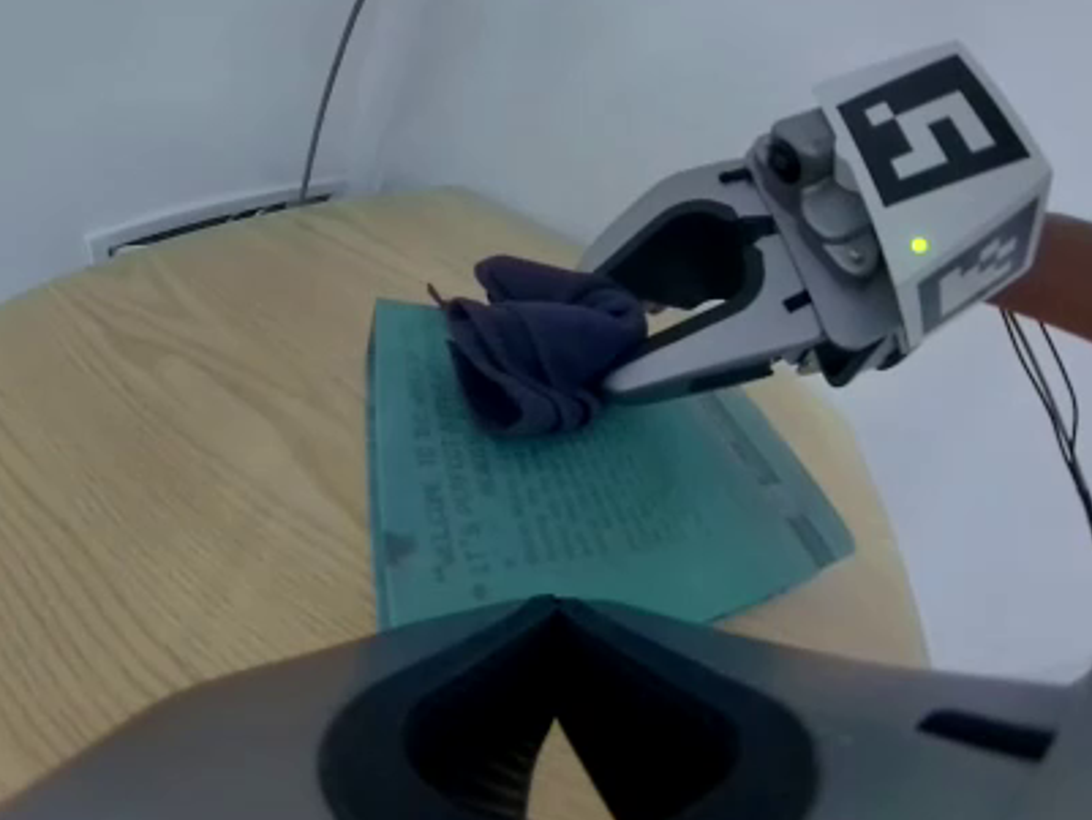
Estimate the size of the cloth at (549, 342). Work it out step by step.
Physical span ≈ 7.7 cm
Endpoints: (524, 259), (576, 429)
Span in the image = sqrt((576 - 524)^2 + (429 - 259)^2) = 178 px
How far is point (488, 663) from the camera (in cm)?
7.4
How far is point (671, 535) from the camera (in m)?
0.153
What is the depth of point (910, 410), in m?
0.457
